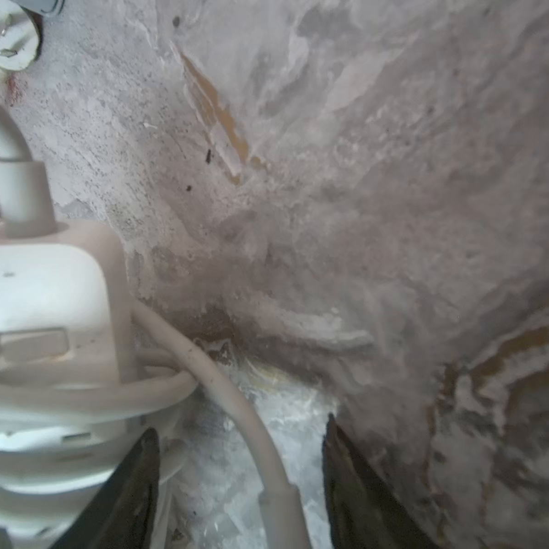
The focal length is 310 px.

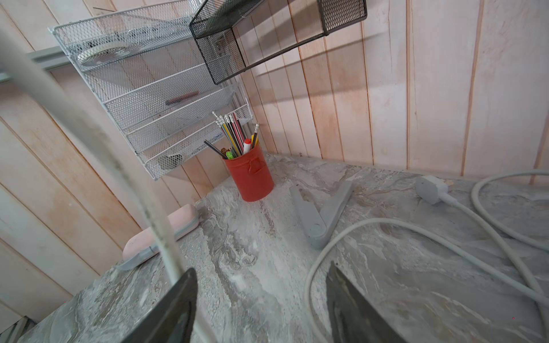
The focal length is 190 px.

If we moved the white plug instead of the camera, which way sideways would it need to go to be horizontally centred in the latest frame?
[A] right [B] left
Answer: B
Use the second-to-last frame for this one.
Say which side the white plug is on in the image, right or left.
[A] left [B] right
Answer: A
